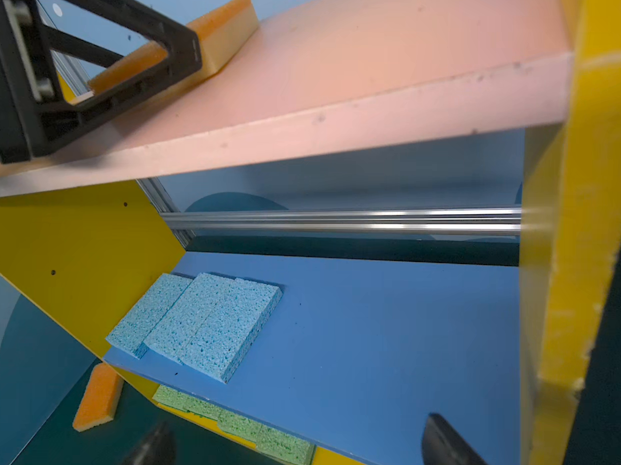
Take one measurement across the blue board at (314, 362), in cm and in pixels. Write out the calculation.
True span: about 20.5 cm
Endpoints: (311, 441), (320, 258)
Span in pixels = sqrt((320 - 311)^2 + (441 - 258)^2) = 183 px
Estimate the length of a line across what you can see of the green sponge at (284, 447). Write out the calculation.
True span: about 7.4 cm
Endpoints: (258, 437), (312, 458)
Span in pixels = sqrt((312 - 258)^2 + (458 - 437)^2) = 58 px
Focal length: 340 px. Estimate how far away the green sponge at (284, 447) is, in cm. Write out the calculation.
Distance from the camera = focal length * true span / span in pixels = 340 * 7.4 / 58 = 43.4 cm
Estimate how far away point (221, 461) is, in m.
0.460
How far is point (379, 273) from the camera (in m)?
0.392
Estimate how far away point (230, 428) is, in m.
0.455
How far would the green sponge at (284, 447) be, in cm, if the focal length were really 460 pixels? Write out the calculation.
Distance from the camera = focal length * true span / span in pixels = 460 * 7.4 / 58 = 58.7 cm
